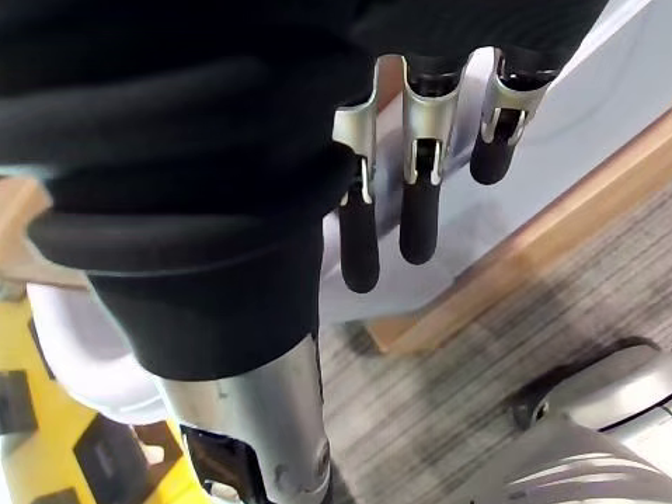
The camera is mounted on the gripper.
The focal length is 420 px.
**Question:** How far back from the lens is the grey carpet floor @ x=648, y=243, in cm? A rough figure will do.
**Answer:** around 51 centimetres

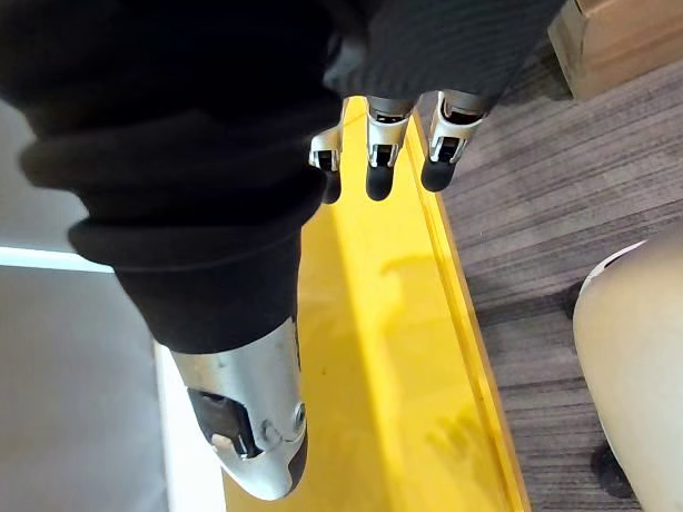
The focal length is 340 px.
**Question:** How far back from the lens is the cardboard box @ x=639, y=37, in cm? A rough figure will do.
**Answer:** around 43 centimetres

